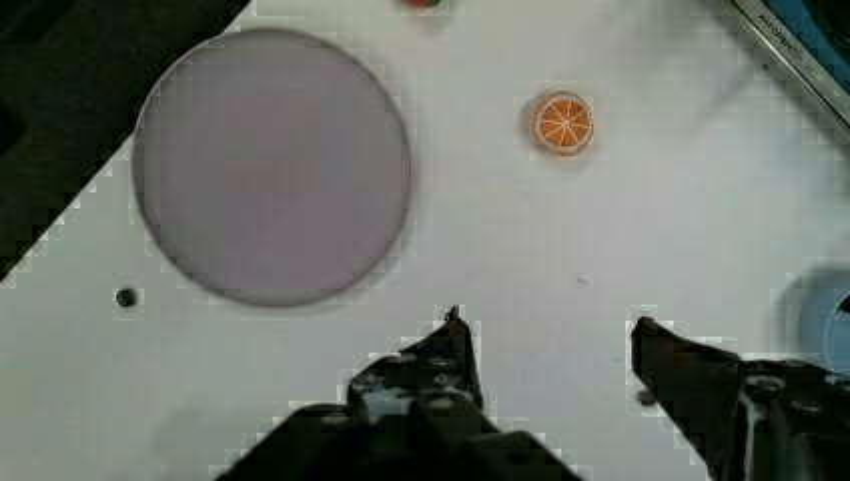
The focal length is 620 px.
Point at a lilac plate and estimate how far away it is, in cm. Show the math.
Location: (271, 167)
Edges: (133, 167), (409, 167)
Size in the image = 409 - 133 = 276 px
Actual size: about 21.8 cm
Depth = focal length * actual size / size in the image = 620 * 21.8 / 276 = 49.0 cm
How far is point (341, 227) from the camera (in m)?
0.497
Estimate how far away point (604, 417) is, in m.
0.520
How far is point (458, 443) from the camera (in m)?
0.091
